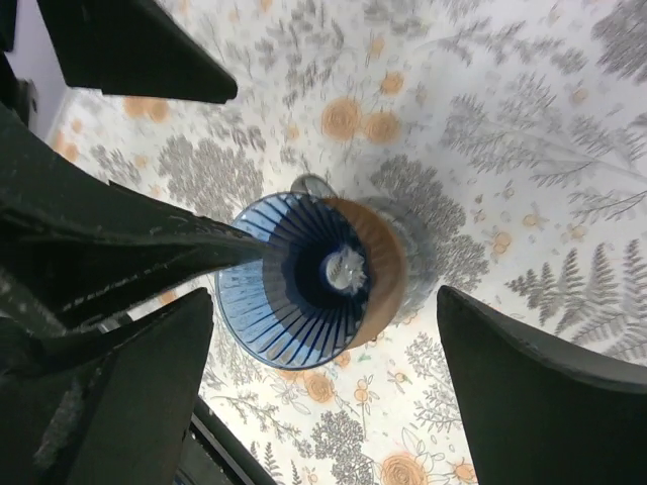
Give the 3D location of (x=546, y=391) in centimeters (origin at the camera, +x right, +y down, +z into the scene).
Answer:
(4.2, 2.8, 7.5)

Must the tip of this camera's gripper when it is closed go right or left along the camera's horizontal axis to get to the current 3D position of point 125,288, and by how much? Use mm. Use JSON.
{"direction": "left", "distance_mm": 71}

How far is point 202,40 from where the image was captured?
0.439 metres

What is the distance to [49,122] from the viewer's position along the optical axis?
0.561 meters

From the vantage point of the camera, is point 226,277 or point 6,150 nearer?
point 6,150

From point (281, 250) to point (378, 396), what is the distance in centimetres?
18.4

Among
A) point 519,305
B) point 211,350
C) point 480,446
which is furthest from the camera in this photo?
point 211,350

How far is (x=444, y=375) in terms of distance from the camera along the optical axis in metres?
0.331

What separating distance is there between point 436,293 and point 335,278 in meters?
0.103

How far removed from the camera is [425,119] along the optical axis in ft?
1.105

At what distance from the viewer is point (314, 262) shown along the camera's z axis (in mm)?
275

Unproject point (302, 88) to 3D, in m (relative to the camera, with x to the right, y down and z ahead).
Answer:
(-0.024, -0.155, 0.386)

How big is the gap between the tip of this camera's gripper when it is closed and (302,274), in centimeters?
12.1

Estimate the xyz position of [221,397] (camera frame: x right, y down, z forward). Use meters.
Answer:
(-0.115, 0.165, 0.431)

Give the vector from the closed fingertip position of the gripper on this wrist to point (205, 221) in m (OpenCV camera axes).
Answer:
(-0.041, -0.028, -0.011)

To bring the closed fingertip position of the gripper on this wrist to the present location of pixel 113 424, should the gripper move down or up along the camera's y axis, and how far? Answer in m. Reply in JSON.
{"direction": "down", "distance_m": 0.017}

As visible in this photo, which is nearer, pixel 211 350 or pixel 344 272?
pixel 344 272

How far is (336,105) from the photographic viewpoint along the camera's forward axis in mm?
371

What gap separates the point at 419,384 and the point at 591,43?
0.967 ft

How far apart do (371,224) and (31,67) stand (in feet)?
1.957

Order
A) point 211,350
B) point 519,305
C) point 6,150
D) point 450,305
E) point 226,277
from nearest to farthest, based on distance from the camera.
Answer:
1. point 6,150
2. point 450,305
3. point 226,277
4. point 519,305
5. point 211,350

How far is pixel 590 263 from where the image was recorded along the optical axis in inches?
11.28

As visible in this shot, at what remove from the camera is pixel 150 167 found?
474 millimetres

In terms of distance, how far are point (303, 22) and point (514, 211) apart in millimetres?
268

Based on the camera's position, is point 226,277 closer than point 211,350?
Yes

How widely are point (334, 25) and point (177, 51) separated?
0.799 feet

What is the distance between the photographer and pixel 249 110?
0.413m
